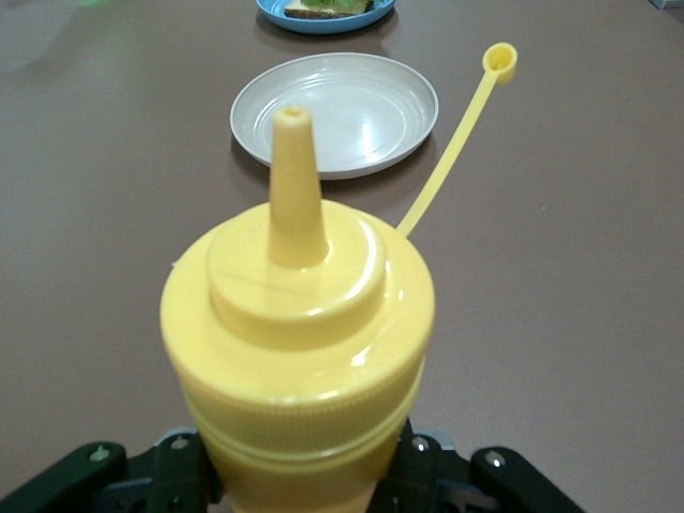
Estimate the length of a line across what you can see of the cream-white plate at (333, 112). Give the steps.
Physical size ≈ 19.6 cm
Edges: (230, 116), (437, 116)
Size in the image = 437 - 230 = 207 px
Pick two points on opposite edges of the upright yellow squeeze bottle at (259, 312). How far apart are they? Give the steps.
Physical size ≈ 5.5 cm
Edges: (160, 312), (434, 312)
Size in the image = 434 - 160 = 274 px
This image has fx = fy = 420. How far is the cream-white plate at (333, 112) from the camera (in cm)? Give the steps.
Distance = focal length × physical size / size in the image = 420 × 19.6 / 207 = 39.8 cm
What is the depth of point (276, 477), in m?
0.091
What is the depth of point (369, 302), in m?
0.078
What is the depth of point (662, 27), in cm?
50.7
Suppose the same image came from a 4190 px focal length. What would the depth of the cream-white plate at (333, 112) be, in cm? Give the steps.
Distance = focal length × physical size / size in the image = 4190 × 19.6 / 207 = 396.7 cm
